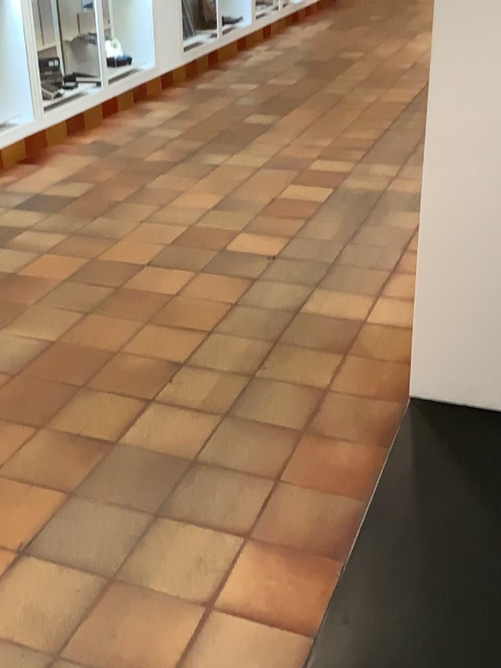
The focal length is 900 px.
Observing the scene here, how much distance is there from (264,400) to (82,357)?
69 cm

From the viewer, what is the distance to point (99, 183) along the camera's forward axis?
4864 mm

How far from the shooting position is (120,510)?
2384 millimetres

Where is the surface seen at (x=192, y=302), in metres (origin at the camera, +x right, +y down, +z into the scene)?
(-0.23, -0.12, 3.51)

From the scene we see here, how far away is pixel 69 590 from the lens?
83.4 inches

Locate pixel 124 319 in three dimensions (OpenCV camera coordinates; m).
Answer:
(-0.48, -0.05, 3.39)

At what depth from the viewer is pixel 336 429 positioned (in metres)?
2.72

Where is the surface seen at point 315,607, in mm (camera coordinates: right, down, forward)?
(143, 609, 2080)

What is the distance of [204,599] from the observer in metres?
2.10

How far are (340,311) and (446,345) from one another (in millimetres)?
750

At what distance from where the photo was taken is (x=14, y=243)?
413 centimetres

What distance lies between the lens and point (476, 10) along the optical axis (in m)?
2.29

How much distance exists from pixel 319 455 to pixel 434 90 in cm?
106

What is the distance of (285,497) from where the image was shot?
2.44 m

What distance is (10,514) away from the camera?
7.75 feet
